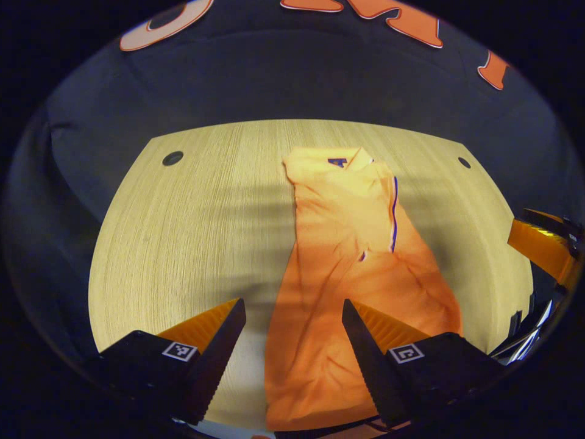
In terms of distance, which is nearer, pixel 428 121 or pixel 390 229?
pixel 390 229

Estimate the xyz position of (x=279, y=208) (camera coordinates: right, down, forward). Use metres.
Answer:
(-0.021, -0.019, 0.310)

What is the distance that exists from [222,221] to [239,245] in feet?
0.18

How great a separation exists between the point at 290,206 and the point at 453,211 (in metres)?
0.36

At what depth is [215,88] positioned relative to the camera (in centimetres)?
34.0

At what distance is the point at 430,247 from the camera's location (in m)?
0.27

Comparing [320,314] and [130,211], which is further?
[130,211]

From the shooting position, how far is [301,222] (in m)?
0.29

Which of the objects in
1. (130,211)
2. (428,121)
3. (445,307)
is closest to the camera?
(445,307)

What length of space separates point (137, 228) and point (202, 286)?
0.20m

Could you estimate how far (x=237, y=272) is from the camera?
251 mm

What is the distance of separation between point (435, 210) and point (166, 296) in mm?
514

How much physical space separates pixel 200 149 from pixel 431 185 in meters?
0.56

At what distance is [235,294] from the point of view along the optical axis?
0.768 feet

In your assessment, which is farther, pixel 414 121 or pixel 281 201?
pixel 414 121

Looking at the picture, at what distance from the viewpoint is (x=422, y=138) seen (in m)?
0.48

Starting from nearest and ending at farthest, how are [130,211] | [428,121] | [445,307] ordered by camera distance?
[445,307] → [130,211] → [428,121]

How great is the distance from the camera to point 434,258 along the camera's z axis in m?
0.26

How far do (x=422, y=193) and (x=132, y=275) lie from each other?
23.17 inches

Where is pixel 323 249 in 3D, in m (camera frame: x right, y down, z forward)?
(0.042, 0.047, 0.263)

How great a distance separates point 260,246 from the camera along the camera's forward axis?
0.27m

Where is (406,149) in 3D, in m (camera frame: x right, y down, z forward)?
(0.312, -0.222, 0.439)

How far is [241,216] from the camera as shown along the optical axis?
0.30 metres
